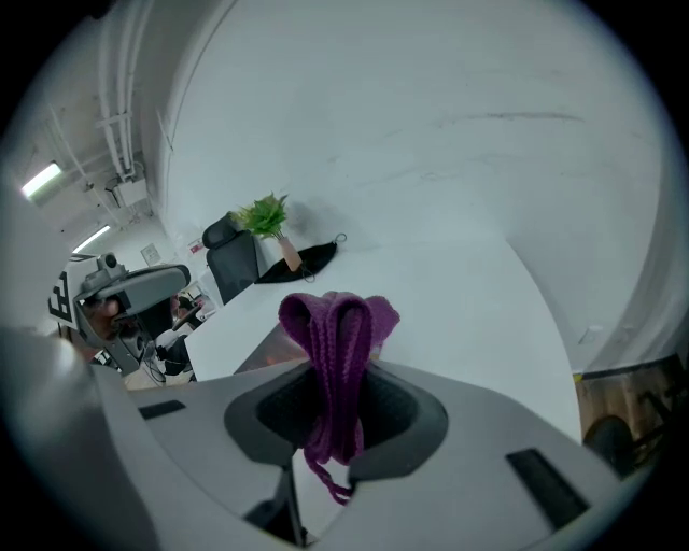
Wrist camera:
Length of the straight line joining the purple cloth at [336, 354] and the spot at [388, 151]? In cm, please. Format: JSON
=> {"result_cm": 48.7}
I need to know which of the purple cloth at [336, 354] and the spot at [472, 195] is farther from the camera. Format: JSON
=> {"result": "spot at [472, 195]"}
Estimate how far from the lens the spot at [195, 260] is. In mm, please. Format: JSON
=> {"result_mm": 1257}
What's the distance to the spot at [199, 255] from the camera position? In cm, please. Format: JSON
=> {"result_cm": 125.6}
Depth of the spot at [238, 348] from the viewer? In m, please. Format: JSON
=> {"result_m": 0.321}
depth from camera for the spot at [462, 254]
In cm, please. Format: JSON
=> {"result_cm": 34.1}
